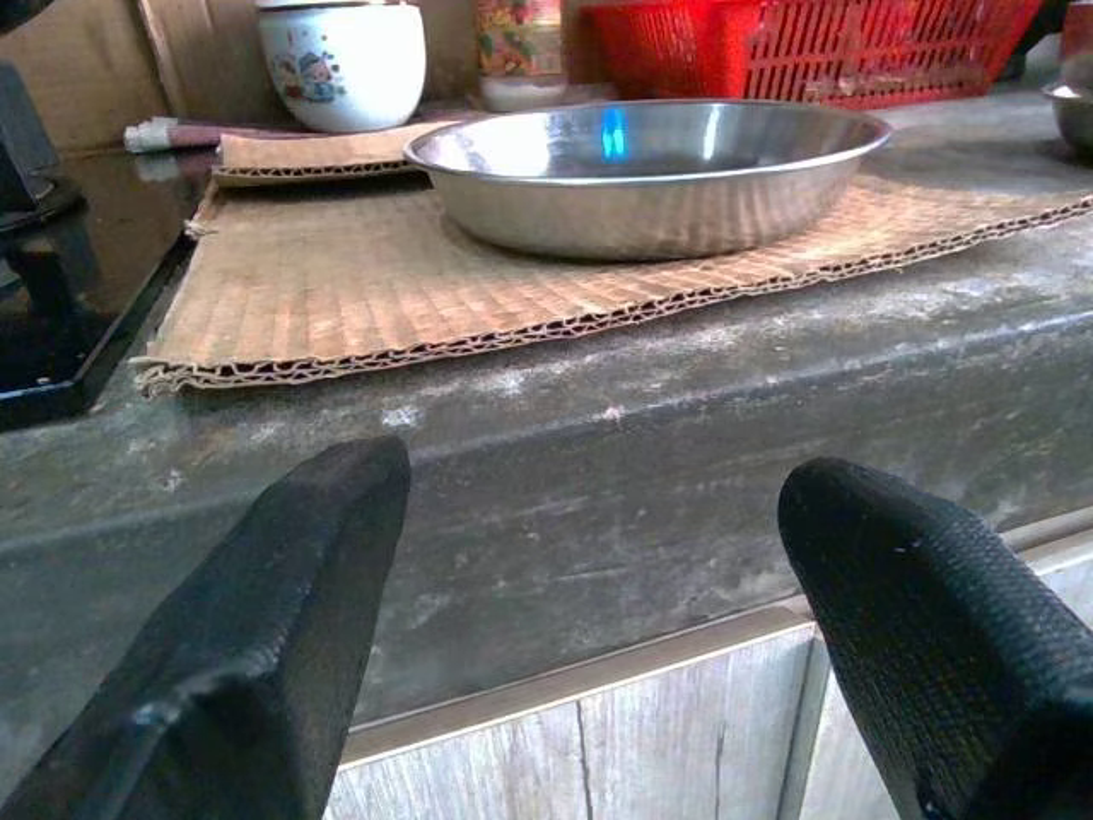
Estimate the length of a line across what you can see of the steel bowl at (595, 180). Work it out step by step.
Actual size ≈ 12.8 cm
Endpoints: (432, 180), (849, 180)
Size in the image = 849 − 432 = 417 px
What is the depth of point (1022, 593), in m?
0.063
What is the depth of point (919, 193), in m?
0.259
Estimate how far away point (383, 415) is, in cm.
15.0
